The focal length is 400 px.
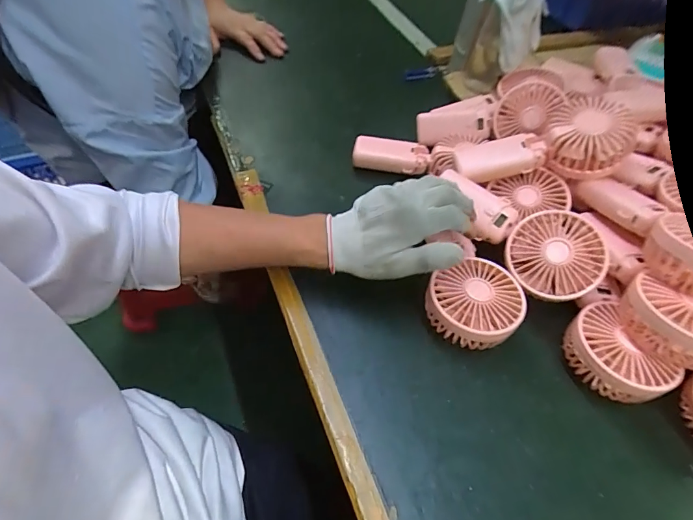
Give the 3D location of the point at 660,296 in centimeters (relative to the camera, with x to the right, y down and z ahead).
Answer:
(26.3, 3.1, 33.6)

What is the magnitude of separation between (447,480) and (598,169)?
1.123 ft

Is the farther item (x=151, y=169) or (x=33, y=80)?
(x=151, y=169)

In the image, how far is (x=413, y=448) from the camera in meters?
0.333

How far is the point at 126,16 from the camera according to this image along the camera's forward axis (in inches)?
18.47

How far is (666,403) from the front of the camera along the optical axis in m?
0.365

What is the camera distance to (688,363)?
326 mm

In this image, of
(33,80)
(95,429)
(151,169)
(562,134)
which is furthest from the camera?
(151,169)

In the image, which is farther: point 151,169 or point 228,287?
point 228,287

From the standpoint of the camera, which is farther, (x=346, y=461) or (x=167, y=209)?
(x=167, y=209)

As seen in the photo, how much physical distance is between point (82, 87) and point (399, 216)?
0.413m

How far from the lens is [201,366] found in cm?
111.2

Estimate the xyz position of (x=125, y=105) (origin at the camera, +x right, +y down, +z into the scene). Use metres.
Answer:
(-0.275, -0.191, 0.498)

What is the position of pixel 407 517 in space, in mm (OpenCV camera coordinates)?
(46, 195, 303)

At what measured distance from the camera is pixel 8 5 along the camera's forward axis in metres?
0.433

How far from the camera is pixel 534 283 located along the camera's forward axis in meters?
0.387

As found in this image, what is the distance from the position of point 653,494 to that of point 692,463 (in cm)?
4.9

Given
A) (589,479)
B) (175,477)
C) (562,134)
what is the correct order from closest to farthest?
(589,479), (175,477), (562,134)

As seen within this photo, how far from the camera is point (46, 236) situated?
284 millimetres

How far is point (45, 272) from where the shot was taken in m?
0.288

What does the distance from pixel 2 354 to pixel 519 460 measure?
0.378m

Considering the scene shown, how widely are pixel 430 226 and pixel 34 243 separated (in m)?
0.303

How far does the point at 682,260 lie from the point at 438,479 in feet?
0.866
